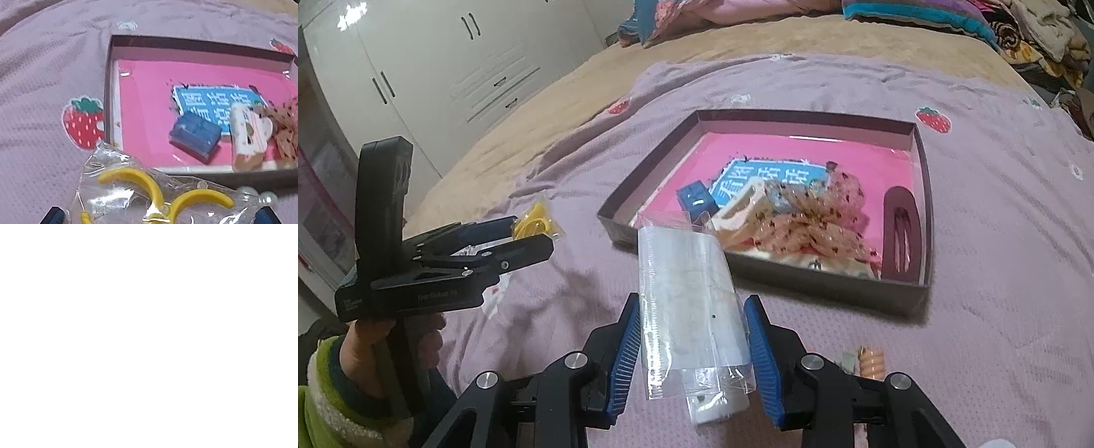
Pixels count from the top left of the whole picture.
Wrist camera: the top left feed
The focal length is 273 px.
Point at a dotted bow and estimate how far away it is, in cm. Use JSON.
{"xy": [296, 124], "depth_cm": 28.6}
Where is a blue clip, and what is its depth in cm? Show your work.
Location: (195, 136)
Endpoints: (173, 124), (217, 148)
Size in pixels = √((217 − 173)² + (148 − 124)²) = 50 px
Actual size ≈ 4.7 cm
Distance = focal length × actual size ÷ size in pixels = 273 × 4.7 ÷ 50 = 25.7 cm
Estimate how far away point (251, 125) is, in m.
0.269
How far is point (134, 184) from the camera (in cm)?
11.6
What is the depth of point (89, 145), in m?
0.254
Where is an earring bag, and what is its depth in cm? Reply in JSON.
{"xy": [159, 213], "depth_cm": 10.5}
